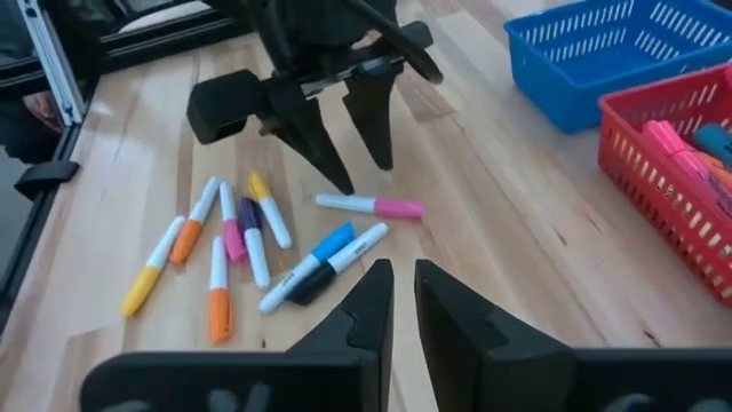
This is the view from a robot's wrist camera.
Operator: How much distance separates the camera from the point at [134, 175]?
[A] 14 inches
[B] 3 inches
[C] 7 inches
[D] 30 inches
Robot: A
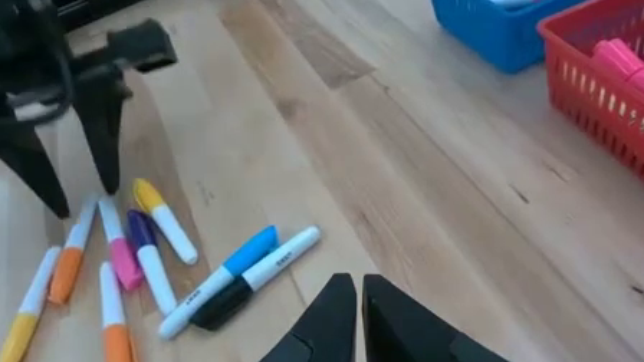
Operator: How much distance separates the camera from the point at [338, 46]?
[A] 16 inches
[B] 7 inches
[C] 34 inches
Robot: A
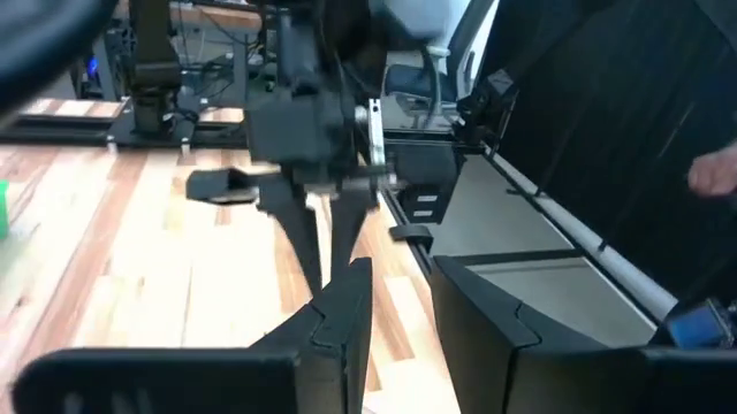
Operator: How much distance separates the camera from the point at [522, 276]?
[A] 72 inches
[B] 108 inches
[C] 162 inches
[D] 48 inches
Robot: A
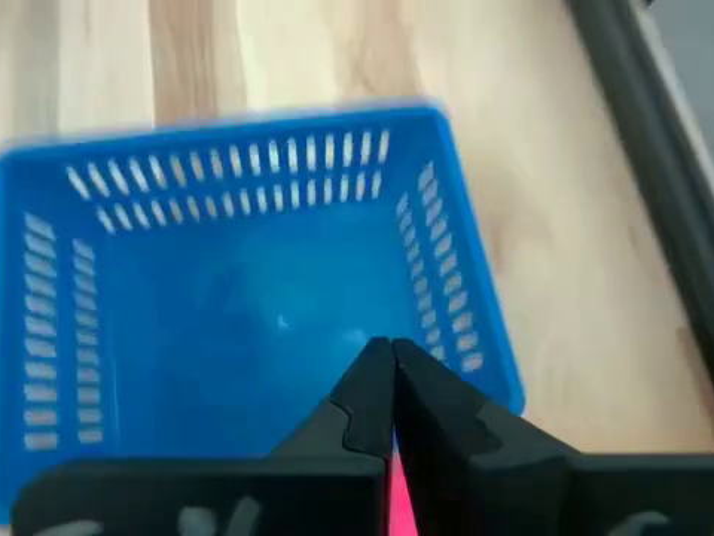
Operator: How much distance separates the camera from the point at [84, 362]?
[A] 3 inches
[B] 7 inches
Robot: B
